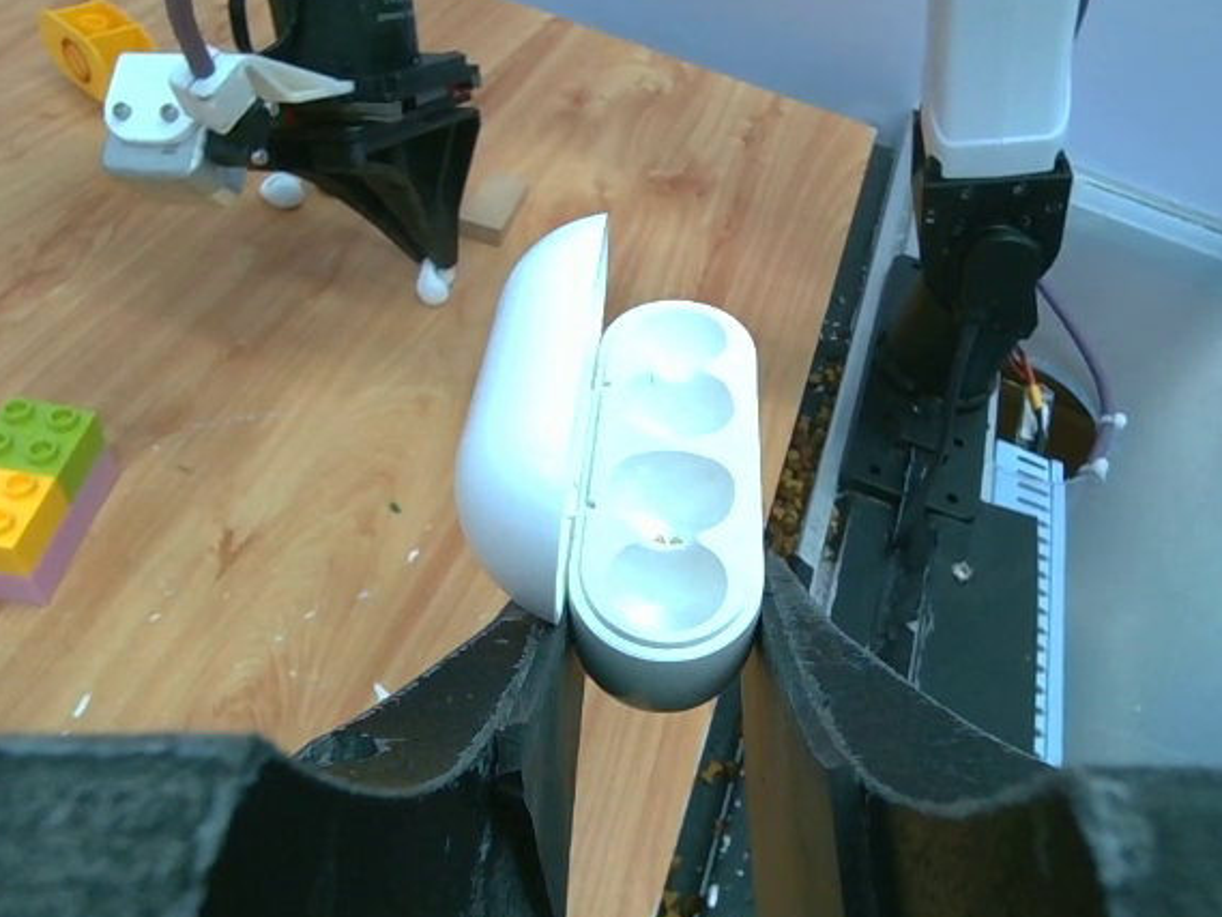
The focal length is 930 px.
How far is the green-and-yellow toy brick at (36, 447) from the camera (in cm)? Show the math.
True size ≈ 2.8 cm
Endpoints: (27, 472), (53, 404)
Size in the image = √((53 − 27)² + (472 − 404)²) = 73 px
Distance = focal length × true size / size in the image = 930 × 2.8 / 73 = 35.7 cm
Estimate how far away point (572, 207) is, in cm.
55.4
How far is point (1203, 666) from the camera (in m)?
0.433
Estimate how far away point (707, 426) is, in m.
0.130
